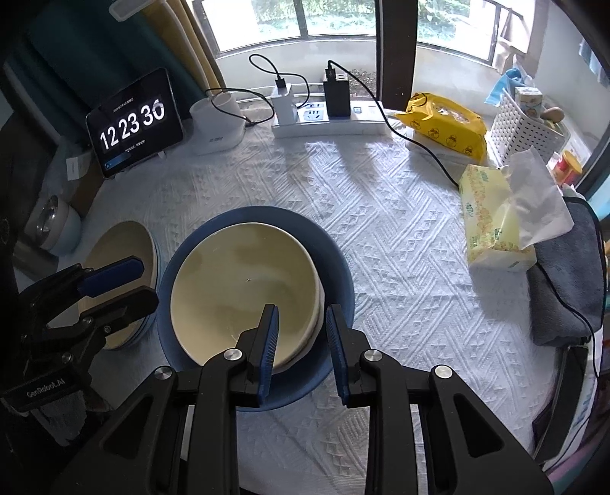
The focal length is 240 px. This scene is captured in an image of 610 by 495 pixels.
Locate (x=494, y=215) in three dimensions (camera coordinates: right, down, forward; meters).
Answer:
(0.210, -0.036, 0.191)

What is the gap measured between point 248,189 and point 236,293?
175 millimetres

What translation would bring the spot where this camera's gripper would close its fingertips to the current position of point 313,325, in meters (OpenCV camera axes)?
(0.007, 0.012, 0.014)

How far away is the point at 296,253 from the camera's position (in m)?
0.173

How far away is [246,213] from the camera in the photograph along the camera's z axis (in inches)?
7.98

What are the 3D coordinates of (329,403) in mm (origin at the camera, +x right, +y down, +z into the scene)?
(27, 152, 192)

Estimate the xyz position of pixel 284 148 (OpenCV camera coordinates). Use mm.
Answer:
(-28, -159, 347)

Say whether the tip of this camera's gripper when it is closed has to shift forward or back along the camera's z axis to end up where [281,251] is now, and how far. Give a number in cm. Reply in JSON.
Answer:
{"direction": "forward", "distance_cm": 5.4}

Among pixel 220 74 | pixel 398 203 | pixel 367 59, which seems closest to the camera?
pixel 398 203

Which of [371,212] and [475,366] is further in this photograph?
[371,212]

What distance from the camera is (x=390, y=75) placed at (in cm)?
35.0

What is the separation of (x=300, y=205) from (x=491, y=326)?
0.908 feet

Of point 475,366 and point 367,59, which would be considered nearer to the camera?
point 475,366

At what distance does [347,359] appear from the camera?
0.253 feet

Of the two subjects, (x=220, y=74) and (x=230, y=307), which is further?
(x=220, y=74)

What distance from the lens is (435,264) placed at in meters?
0.232

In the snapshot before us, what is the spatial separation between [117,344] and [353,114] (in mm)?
477

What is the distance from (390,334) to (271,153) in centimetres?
30.5

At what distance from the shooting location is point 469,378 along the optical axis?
169 millimetres

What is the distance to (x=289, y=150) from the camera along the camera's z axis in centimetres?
34.3

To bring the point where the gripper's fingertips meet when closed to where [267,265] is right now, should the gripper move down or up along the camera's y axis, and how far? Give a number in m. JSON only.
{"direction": "up", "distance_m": 0.023}

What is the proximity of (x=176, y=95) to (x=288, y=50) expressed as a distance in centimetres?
37.9

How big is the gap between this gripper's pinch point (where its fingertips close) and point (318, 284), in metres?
0.027

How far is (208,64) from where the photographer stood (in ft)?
1.042

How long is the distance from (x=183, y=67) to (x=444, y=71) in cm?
62.6

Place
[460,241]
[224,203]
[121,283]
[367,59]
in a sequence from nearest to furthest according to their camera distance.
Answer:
[121,283], [460,241], [224,203], [367,59]

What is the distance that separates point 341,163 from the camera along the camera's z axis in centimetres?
31.7
